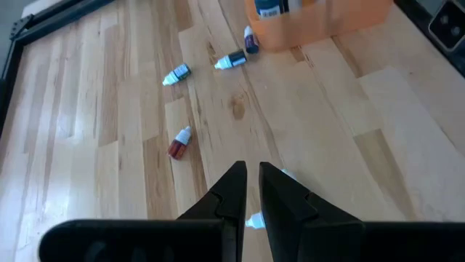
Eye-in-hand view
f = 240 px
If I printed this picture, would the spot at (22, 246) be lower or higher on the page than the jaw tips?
In the picture, the spot at (22, 246) appears lower than the jaw tips.

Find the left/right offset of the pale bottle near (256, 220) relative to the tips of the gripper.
That's 1.2cm to the right.

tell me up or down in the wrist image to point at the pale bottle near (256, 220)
Down, toward the pale bottle near (256, 220).

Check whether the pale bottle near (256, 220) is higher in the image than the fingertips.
Nope.

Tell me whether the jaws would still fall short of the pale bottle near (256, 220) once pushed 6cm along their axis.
Yep.

